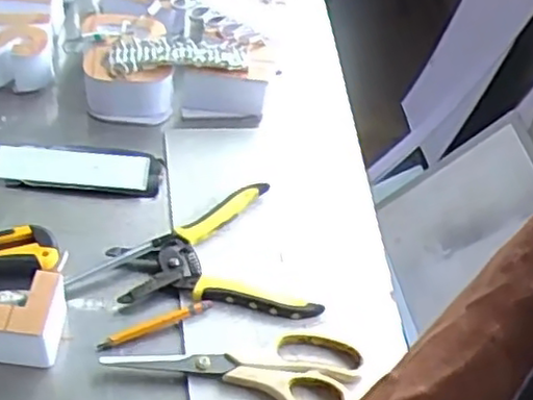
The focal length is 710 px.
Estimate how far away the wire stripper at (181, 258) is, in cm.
58.4
